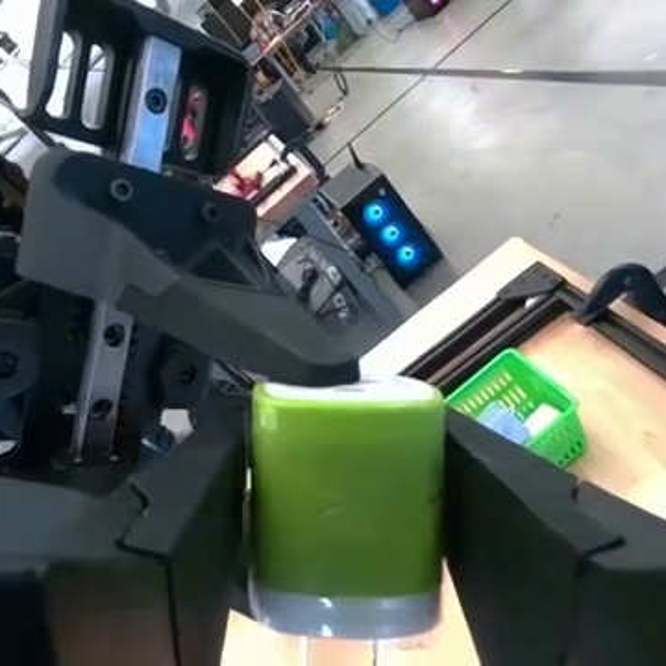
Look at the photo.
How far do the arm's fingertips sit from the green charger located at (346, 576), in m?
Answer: 0.028 m away.
